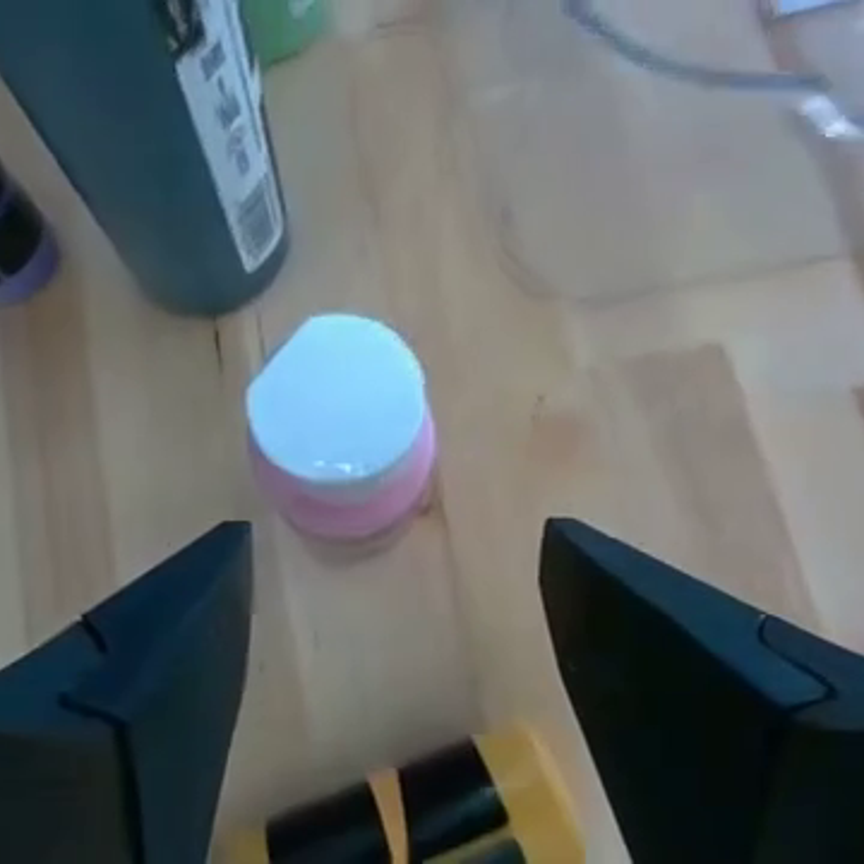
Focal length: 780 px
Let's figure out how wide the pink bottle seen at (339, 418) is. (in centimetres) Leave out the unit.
2.7
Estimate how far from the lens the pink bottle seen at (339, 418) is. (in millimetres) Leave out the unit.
114
